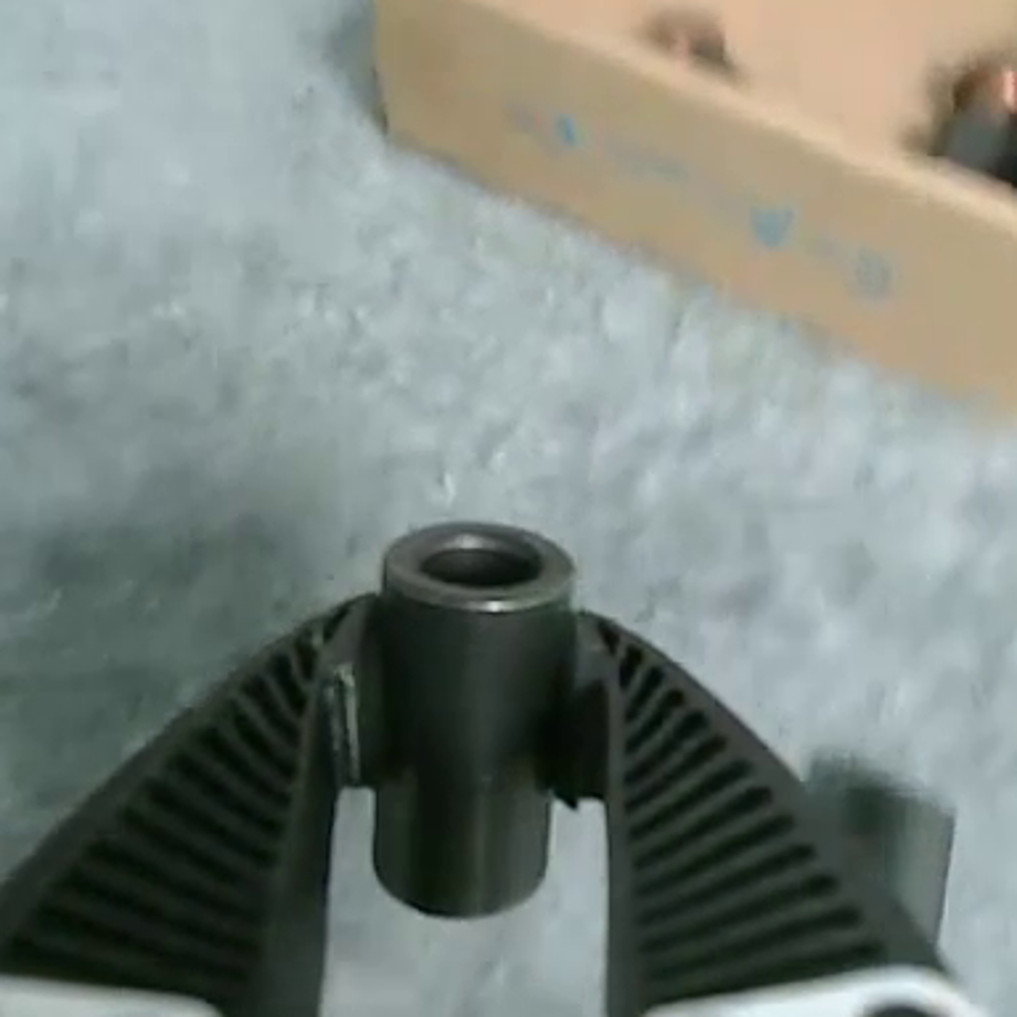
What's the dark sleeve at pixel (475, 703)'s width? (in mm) 21 mm
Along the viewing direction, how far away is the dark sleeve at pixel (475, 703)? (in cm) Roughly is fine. 11 cm
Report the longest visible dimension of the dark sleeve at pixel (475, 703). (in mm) 38 mm
